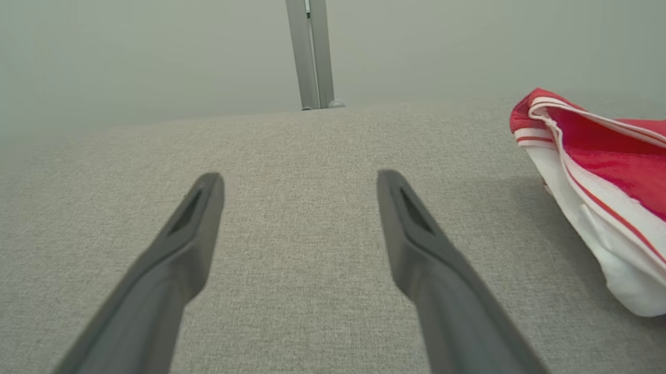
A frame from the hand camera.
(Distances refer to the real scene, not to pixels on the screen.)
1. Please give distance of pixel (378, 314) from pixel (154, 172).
26.9 centimeters.
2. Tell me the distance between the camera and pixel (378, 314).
23.9 centimeters.
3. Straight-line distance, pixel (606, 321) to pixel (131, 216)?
34.2 centimeters.
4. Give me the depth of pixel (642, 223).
21.9 centimeters.
